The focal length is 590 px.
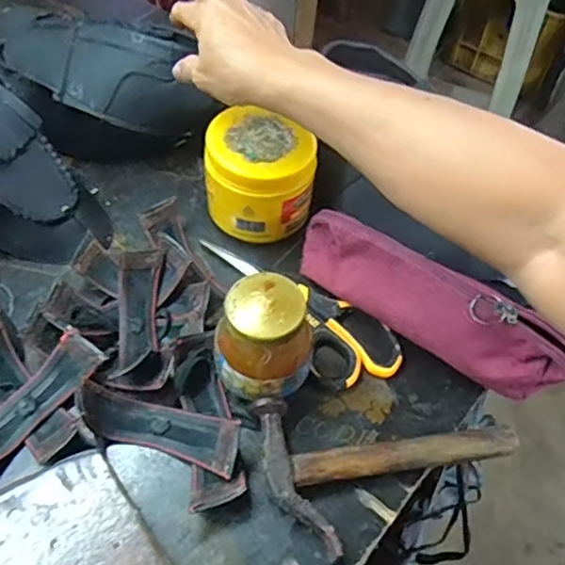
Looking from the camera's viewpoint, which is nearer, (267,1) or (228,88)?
(228,88)

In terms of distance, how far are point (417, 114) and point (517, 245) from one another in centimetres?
10.1

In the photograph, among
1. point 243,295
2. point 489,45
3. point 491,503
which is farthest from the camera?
point 489,45

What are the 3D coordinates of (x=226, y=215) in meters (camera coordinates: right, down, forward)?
(-0.050, -0.061, 0.527)

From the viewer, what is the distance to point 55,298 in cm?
46.1

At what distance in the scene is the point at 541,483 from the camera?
1.152 m

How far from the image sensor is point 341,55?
0.572 meters

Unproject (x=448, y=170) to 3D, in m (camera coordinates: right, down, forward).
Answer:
(0.099, -0.066, 0.347)

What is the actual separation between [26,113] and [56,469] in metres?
0.292

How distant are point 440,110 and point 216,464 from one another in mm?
270

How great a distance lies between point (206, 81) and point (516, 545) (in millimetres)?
1044

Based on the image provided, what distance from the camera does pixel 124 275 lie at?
475 millimetres

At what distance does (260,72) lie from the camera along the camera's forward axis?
40.2 cm

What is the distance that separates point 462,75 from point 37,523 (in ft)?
6.753

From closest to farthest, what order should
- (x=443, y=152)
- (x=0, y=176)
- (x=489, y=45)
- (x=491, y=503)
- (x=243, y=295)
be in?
(x=443, y=152) < (x=243, y=295) < (x=0, y=176) < (x=491, y=503) < (x=489, y=45)

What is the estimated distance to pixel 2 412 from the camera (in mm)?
419

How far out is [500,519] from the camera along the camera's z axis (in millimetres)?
1115

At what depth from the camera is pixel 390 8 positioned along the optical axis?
7.008ft

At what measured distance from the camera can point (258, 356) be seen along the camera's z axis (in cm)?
39.1

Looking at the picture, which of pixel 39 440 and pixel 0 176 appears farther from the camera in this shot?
pixel 0 176

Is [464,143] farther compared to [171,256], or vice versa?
[171,256]

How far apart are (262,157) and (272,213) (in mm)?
49

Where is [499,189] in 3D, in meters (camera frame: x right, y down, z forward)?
(0.122, -0.052, 0.328)
